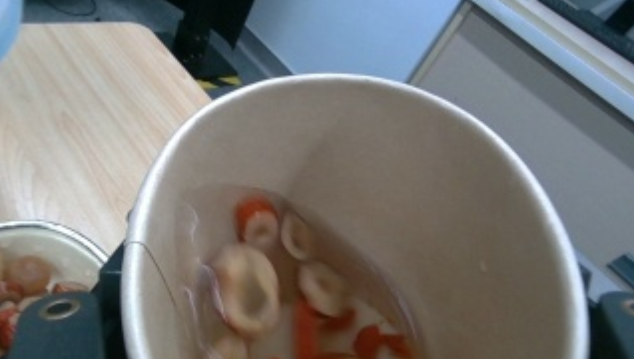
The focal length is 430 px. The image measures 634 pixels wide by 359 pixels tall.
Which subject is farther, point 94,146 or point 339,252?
point 94,146

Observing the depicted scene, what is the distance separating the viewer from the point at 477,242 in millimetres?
97

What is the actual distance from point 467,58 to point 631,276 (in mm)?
756

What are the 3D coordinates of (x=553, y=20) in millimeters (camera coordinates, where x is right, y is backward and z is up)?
(659, -1276, 443)

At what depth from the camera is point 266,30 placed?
6.086ft

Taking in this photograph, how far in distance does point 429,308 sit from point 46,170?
0.382 meters

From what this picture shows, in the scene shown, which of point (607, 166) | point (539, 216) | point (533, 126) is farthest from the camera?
point (533, 126)

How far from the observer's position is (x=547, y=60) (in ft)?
4.038

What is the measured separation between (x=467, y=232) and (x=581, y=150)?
132.0cm

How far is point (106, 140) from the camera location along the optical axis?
1.421 feet

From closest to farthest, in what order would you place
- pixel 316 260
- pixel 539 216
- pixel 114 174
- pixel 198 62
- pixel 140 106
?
pixel 539 216
pixel 316 260
pixel 114 174
pixel 140 106
pixel 198 62

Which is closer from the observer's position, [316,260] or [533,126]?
[316,260]

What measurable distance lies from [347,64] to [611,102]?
0.828 m

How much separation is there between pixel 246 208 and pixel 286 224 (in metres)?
0.018

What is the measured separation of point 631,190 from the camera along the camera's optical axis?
1174 millimetres

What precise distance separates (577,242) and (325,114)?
55.38 inches

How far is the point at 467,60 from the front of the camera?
1372 mm

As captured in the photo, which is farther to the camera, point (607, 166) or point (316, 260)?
point (607, 166)

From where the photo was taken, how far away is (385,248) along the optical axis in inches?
5.18

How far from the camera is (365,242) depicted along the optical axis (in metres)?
0.136

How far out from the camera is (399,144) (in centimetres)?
11.1

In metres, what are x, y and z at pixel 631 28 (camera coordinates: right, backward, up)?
(1.047, -1.541, 0.502)

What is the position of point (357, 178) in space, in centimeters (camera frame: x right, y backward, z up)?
(1.1, -12.6, 0.0)
